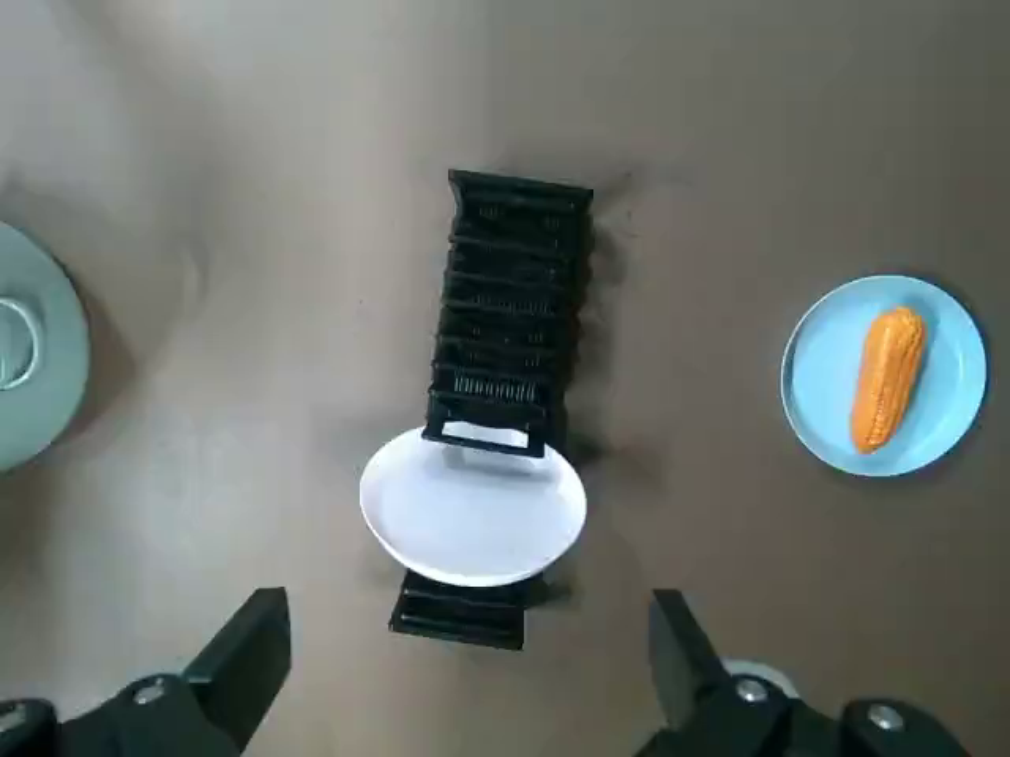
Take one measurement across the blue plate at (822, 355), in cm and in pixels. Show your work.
True size ≈ 18.6 cm
Opposite edges: (883, 276), (883, 475)
Size in pixels = 475 − 276 = 199 px
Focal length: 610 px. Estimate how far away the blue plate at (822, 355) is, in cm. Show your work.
Distance = focal length × true size / size in pixels = 610 × 18.6 / 199 = 57.0 cm
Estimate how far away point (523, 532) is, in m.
0.492
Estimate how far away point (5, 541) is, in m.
0.622
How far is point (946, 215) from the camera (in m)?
0.558
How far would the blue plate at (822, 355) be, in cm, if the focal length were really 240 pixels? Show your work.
Distance = focal length × true size / size in pixels = 240 × 18.6 / 199 = 22.4 cm
